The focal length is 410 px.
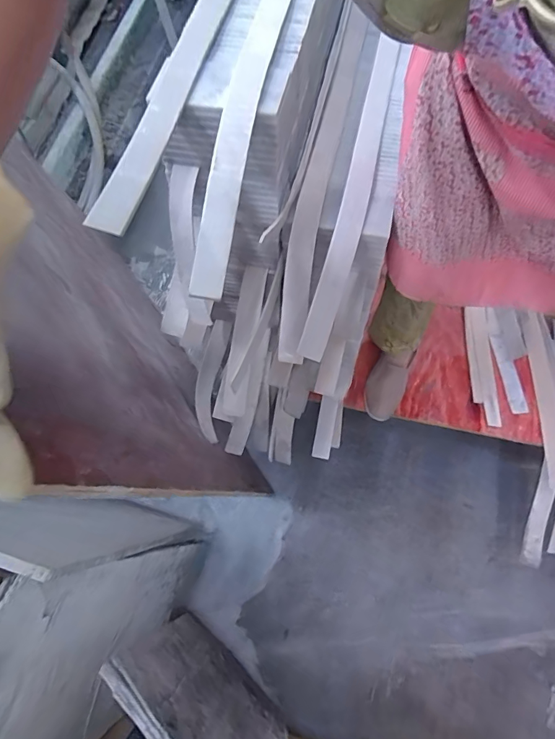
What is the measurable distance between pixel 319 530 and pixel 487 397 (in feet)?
1.734

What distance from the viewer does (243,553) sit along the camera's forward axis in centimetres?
108.6

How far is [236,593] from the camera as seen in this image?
1.046 meters

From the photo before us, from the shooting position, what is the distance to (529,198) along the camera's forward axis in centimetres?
46.7

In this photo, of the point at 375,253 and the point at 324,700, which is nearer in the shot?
the point at 375,253

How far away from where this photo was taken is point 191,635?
83.6cm

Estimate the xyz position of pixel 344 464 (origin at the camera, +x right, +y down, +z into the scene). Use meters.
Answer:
(0.184, 0.260, 1.126)

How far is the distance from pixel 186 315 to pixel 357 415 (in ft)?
2.331

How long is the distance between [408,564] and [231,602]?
45.5 cm

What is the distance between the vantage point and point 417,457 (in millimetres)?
1109

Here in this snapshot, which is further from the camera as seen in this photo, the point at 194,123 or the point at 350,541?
the point at 350,541

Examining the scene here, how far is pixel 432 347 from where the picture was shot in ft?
3.339

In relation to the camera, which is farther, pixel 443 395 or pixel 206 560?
pixel 206 560

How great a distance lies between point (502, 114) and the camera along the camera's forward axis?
0.397 meters

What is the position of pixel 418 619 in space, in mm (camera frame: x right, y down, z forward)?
(339, 601, 991)

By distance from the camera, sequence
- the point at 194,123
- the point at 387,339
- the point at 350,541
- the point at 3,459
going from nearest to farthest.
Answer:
the point at 3,459
the point at 194,123
the point at 387,339
the point at 350,541

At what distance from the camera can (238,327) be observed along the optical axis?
633mm

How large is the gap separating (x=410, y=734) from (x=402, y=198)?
108.1 centimetres

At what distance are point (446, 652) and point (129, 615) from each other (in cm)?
72.8

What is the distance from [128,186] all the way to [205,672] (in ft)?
2.563

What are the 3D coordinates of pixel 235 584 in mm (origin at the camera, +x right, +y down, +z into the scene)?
(-107, 550, 1054)

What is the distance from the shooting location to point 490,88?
38.9 centimetres

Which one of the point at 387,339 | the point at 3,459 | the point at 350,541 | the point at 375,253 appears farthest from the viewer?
the point at 350,541
